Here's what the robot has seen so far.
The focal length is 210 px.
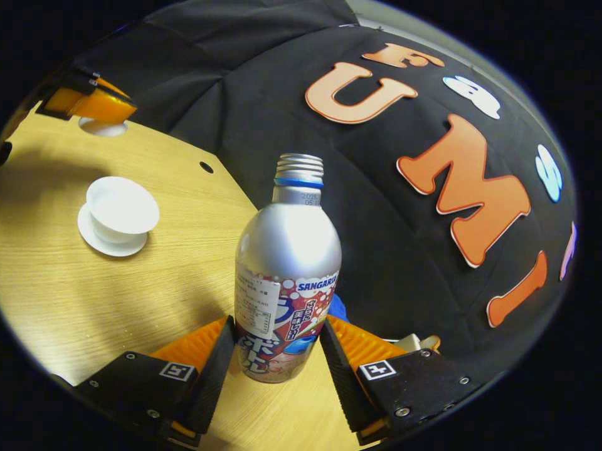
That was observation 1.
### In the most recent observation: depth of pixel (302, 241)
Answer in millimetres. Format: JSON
{"result_mm": 91}

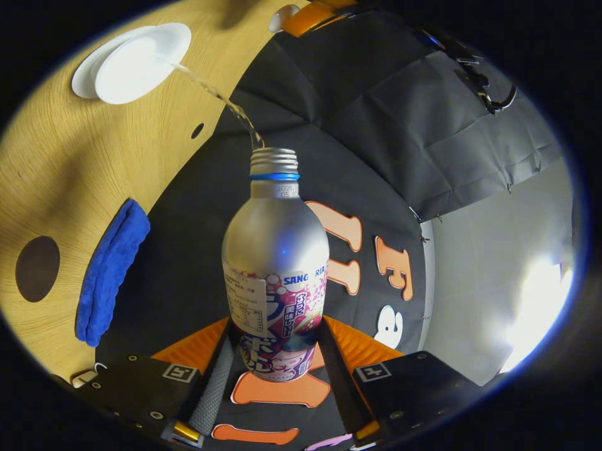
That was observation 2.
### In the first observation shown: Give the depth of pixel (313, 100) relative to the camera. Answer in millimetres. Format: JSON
{"result_mm": 458}

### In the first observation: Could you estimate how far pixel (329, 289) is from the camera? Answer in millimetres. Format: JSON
{"result_mm": 100}

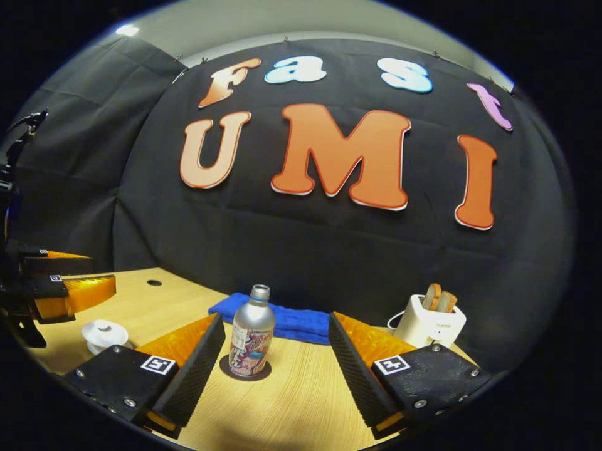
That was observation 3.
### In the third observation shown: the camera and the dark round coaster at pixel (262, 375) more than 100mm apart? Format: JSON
{"result": true}

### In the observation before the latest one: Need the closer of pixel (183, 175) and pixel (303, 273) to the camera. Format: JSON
{"result": "pixel (303, 273)"}

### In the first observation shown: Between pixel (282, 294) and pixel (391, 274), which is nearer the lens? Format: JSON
{"result": "pixel (282, 294)"}

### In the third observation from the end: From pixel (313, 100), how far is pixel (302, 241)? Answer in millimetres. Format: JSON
{"result_mm": 550}

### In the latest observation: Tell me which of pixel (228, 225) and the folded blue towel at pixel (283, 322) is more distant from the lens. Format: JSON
{"result": "pixel (228, 225)"}

